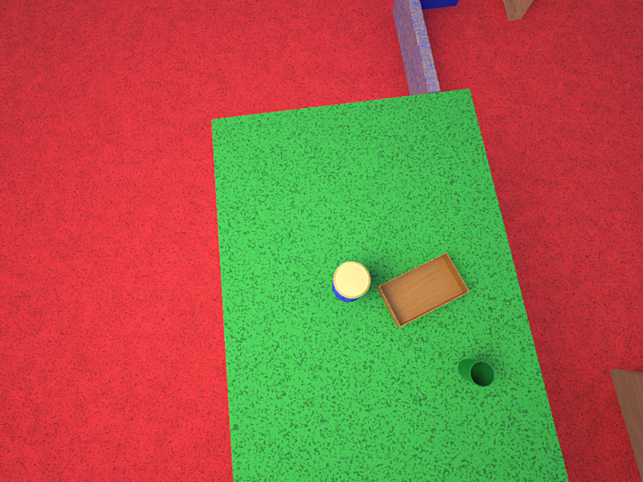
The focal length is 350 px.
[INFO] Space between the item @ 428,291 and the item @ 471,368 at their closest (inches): 4
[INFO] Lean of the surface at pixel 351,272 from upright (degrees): 90
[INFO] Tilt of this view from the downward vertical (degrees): 13
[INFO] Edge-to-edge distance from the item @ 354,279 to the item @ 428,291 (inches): 1
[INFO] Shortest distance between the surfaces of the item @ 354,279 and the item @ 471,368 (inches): 9
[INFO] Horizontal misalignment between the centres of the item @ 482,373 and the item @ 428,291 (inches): 7
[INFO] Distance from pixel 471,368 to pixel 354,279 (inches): 12
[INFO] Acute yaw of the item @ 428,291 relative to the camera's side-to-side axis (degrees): 26
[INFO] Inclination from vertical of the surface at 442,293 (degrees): 90
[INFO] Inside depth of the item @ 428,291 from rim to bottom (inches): 1
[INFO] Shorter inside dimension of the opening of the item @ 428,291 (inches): 3
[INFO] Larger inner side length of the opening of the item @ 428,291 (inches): 6
